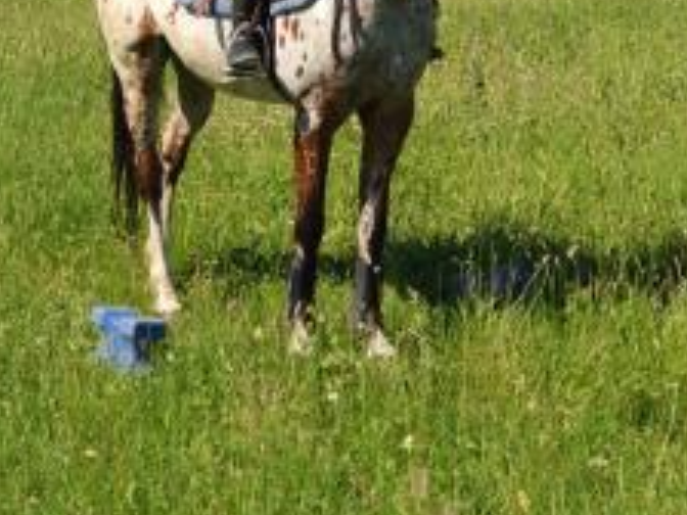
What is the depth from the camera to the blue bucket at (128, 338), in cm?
641.4
